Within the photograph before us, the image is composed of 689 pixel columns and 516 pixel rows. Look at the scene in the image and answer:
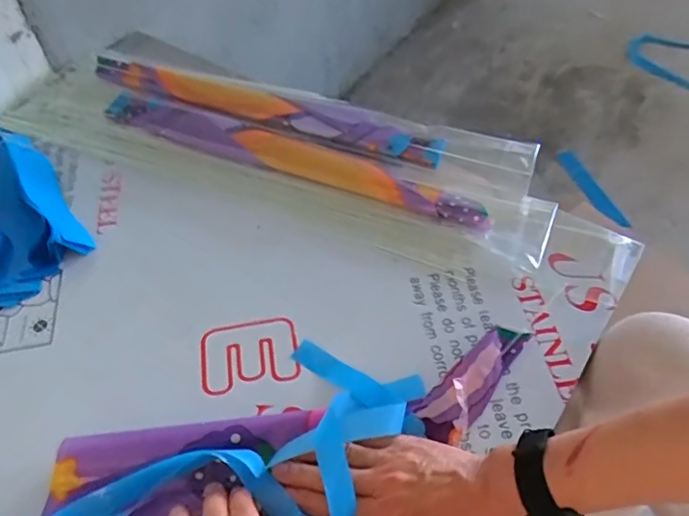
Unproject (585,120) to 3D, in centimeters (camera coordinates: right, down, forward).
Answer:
(56.7, -32.3, 134.0)

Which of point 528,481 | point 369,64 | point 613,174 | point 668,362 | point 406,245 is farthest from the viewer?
point 369,64

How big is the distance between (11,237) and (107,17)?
428 mm

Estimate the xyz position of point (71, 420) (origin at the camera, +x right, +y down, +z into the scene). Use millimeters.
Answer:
(-256, 152, 535)

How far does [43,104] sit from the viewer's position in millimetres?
791

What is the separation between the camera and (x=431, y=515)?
0.409 meters

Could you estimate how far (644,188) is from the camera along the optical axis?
123.6cm

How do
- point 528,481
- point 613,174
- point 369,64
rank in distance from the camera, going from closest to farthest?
1. point 528,481
2. point 613,174
3. point 369,64

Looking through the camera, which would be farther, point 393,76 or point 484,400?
point 393,76

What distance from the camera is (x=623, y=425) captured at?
1.169 ft

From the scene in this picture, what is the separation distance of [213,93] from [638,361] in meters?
0.588

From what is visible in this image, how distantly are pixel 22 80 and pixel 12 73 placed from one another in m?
0.014

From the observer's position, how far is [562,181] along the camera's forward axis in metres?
1.239

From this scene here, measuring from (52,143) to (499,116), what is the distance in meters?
1.011

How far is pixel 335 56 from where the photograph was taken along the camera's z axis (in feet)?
4.512

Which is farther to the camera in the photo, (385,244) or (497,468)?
(385,244)

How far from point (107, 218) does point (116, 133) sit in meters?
0.140

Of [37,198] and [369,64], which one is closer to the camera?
[37,198]

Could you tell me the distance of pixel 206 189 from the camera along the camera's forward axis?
677 mm

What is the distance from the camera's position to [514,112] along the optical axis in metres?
1.354

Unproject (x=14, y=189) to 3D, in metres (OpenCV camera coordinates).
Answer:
(-0.378, -0.079, 0.654)

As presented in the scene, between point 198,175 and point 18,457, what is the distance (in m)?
0.351

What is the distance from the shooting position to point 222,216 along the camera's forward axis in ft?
2.156
